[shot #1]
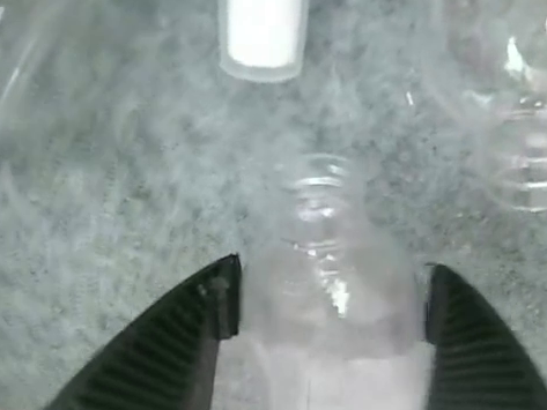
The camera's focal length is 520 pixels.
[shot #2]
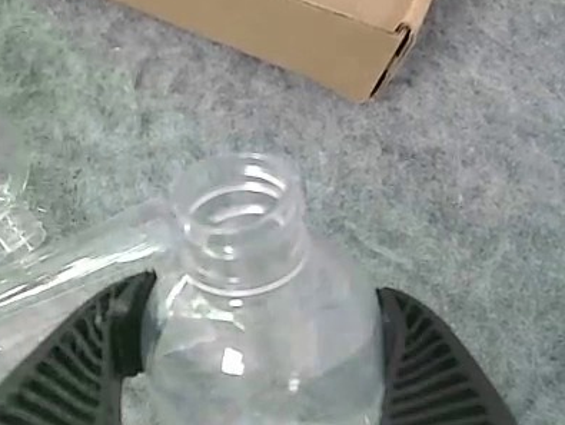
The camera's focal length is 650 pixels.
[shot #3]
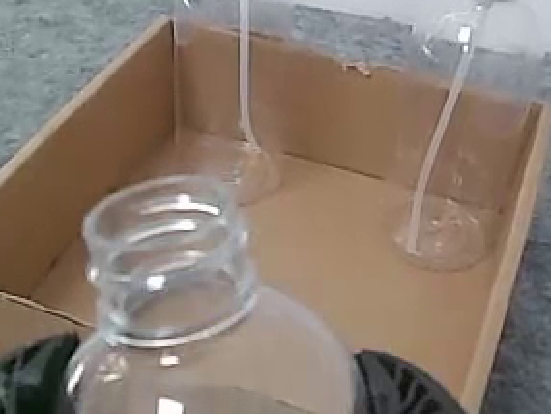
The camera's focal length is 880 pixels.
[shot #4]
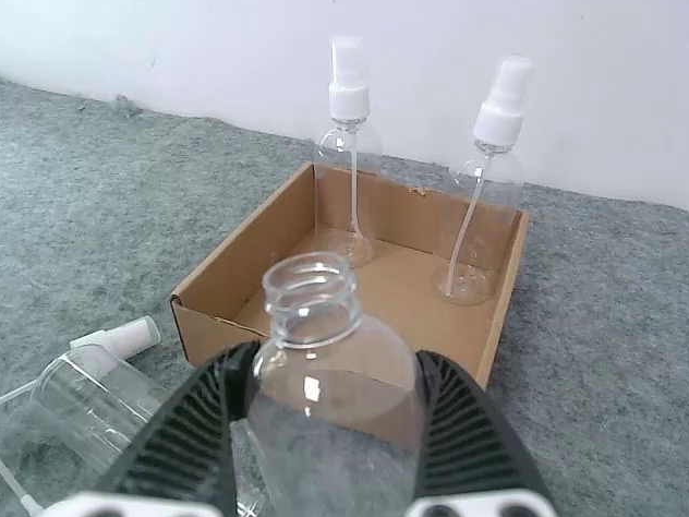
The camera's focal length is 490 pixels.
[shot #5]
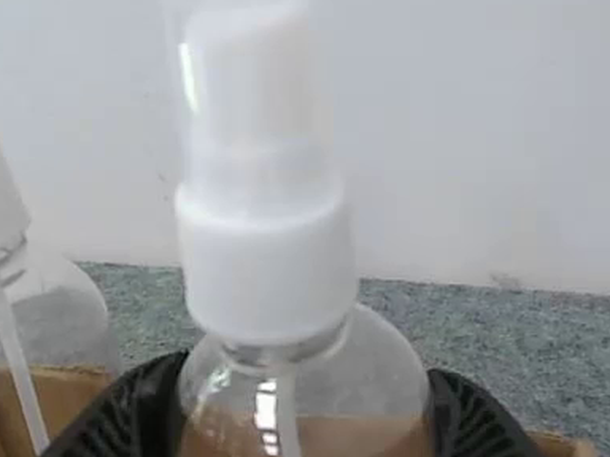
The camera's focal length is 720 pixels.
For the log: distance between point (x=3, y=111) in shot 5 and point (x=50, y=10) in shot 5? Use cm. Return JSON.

{"answer_cm": 8.7}

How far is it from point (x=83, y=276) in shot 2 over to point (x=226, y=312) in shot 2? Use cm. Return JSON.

{"answer_cm": 10.8}

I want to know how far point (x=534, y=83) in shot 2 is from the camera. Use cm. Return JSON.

{"answer_cm": 23.5}

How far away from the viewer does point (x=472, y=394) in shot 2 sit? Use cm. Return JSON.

{"answer_cm": 10.0}

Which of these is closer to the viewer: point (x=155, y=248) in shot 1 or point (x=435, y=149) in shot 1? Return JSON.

{"answer": "point (x=435, y=149) in shot 1"}

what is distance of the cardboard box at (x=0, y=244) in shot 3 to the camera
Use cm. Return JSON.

{"answer_cm": 26.2}

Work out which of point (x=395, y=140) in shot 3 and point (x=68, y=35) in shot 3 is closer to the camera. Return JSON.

{"answer": "point (x=395, y=140) in shot 3"}

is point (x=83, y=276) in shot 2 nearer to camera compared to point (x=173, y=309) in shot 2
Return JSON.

{"answer": false}

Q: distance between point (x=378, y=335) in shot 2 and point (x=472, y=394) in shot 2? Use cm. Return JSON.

{"answer_cm": 2.2}

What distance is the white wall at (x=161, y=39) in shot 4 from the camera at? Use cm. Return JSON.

{"answer_cm": 46.1}

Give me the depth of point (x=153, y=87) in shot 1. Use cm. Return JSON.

{"answer_cm": 12.6}

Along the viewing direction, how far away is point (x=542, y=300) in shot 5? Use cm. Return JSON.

{"answer_cm": 43.2}

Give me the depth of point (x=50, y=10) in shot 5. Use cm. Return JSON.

{"answer_cm": 43.8}

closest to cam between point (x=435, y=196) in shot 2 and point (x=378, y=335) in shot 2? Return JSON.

{"answer": "point (x=378, y=335) in shot 2"}

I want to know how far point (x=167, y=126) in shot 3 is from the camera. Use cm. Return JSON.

{"answer_cm": 34.5}

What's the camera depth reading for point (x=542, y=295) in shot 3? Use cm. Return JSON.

{"answer_cm": 29.9}

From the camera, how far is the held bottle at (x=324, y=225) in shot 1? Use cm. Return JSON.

{"answer_cm": 14.4}

